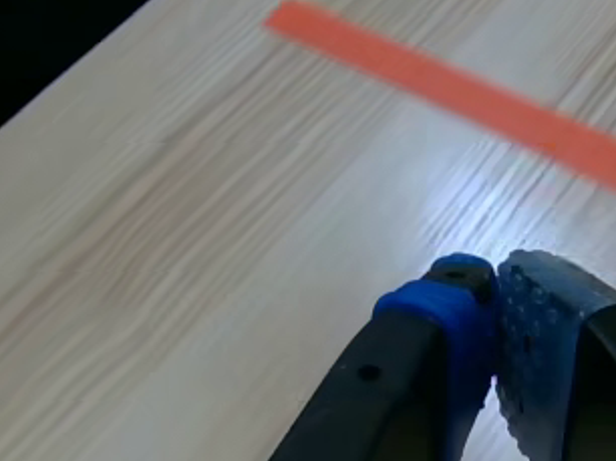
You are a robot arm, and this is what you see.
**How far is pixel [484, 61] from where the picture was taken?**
around 30.9 cm

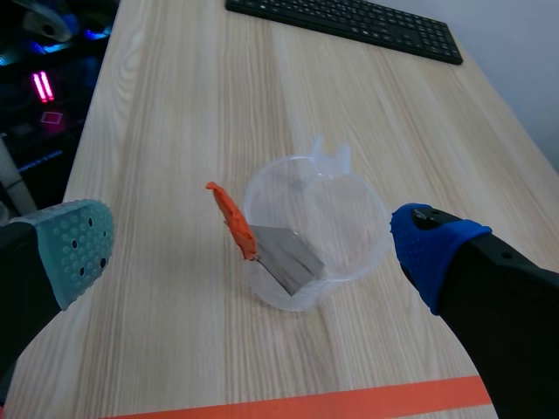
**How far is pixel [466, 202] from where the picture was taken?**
around 39.4 cm

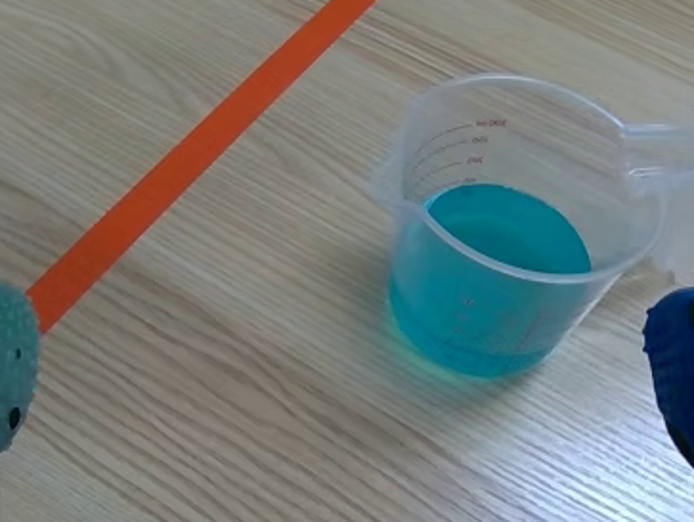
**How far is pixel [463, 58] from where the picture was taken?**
around 40.4 cm

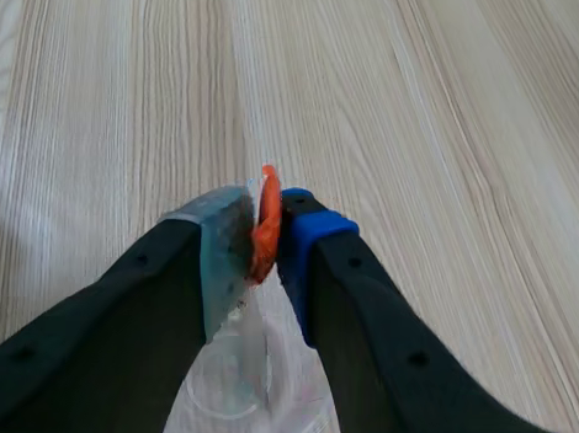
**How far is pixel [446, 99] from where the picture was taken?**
around 39.8 cm

